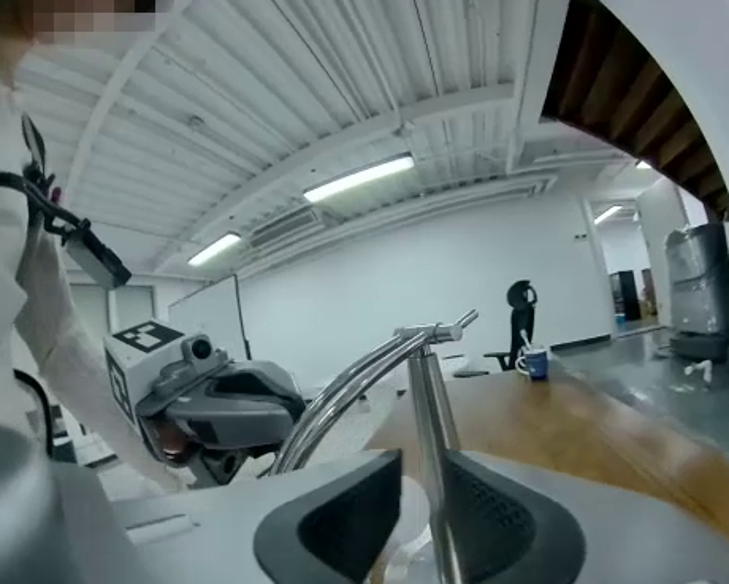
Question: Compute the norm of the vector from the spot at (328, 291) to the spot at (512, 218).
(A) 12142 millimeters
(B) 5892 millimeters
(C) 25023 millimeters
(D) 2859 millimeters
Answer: D

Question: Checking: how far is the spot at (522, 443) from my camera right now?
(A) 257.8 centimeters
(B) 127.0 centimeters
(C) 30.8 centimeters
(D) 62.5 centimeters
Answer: C

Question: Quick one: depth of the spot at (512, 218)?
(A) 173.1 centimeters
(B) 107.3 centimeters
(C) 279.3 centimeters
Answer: C

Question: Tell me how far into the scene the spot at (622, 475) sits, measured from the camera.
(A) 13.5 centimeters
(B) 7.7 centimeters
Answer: A

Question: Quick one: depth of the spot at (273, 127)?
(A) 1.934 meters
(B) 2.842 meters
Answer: A

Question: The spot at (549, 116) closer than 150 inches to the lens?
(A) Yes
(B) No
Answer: A

